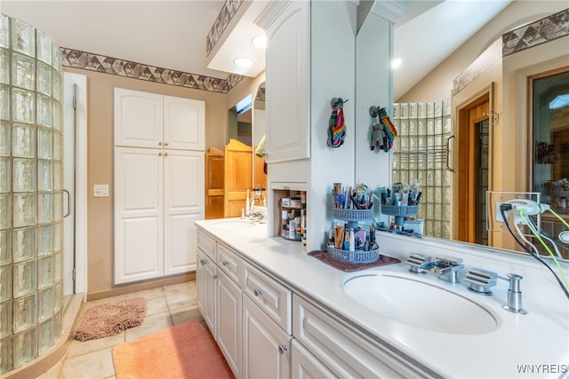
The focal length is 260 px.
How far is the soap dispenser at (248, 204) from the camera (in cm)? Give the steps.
Edges: (248, 189), (247, 216)
Physical span ≈ 26.2 cm
Span in the image = √((248 - 247)² + (216 - 189)²) = 27 px
Distance = focal length · physical span / span in the image = 260 · 26.2 / 27 = 252.3 cm
